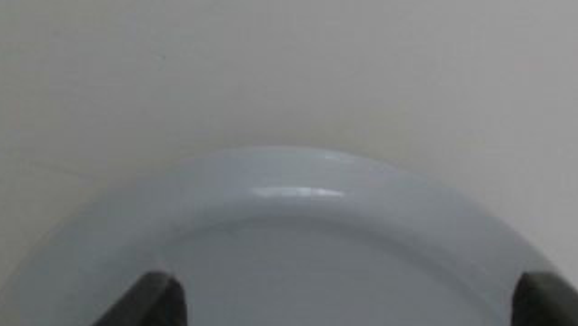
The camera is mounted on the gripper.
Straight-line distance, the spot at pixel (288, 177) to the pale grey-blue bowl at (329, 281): 4.0 centimetres.
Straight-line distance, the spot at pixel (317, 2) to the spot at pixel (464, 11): 8.1 centimetres.
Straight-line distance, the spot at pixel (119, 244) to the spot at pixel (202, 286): 2.9 centimetres.
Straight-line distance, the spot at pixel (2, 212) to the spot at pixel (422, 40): 21.5 centimetres.
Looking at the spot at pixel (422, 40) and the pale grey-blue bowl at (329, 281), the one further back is the spot at pixel (422, 40).
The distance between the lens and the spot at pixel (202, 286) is 26.4 centimetres.
